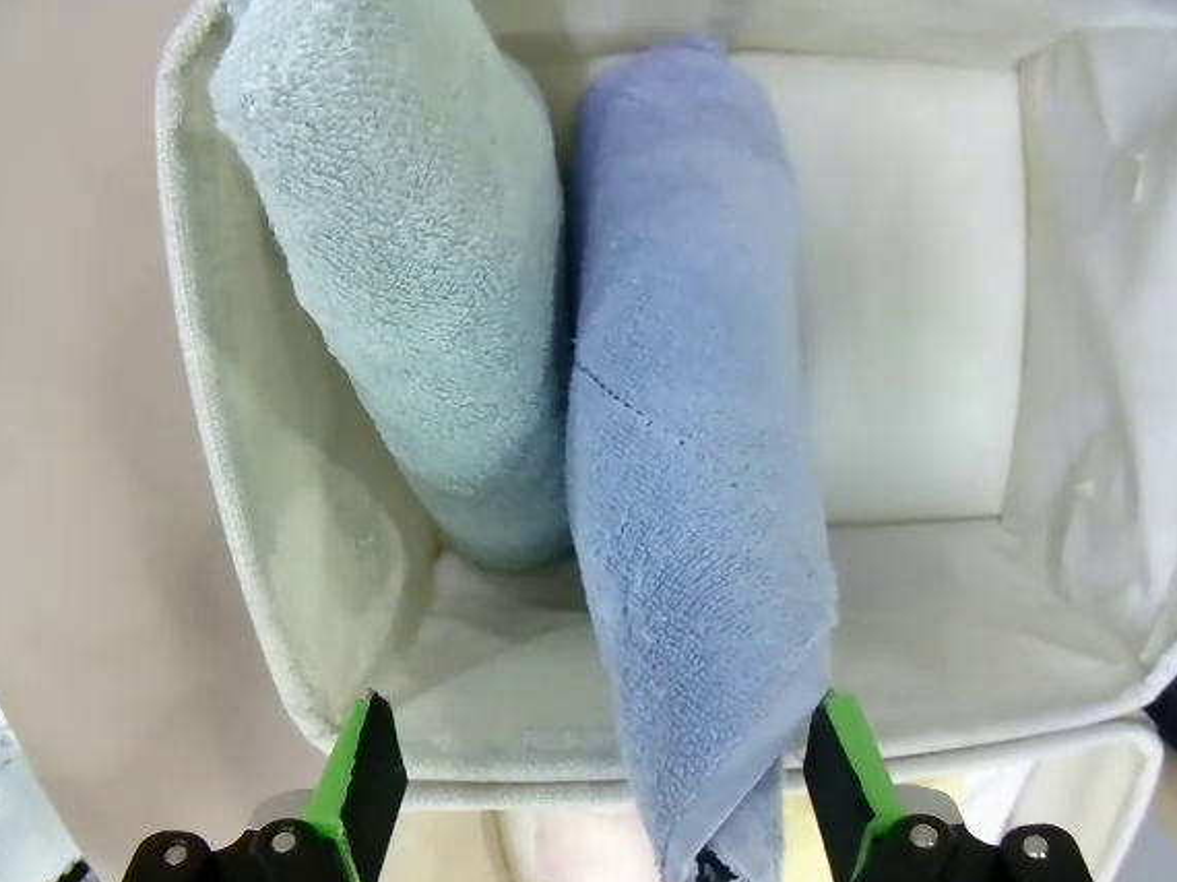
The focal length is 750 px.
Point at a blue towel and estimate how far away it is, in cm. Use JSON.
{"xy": [694, 496], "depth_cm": 16.0}
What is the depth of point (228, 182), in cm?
15.6
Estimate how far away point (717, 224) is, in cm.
18.4
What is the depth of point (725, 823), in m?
0.143
